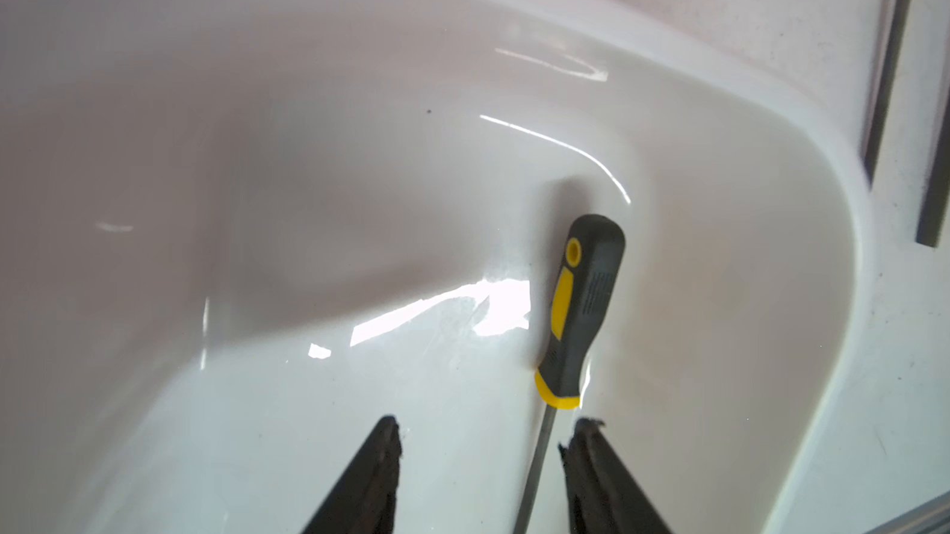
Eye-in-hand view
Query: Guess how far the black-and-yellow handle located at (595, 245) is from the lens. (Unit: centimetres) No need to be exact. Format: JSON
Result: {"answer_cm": 12}
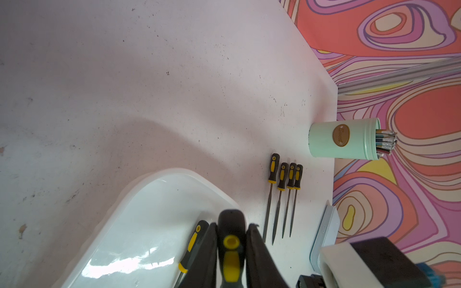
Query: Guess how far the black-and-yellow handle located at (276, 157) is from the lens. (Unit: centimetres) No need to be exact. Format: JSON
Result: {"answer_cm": 35}
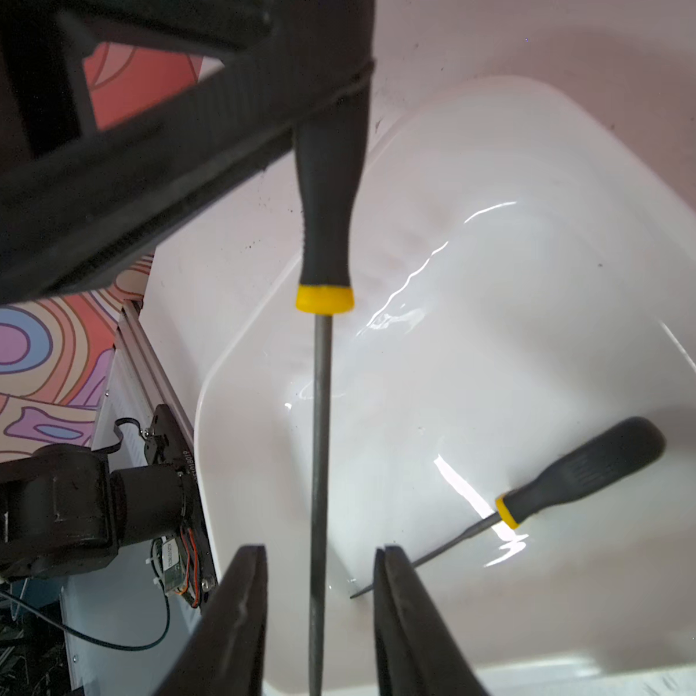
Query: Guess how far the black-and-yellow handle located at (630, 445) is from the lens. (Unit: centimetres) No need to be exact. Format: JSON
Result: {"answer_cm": 13}
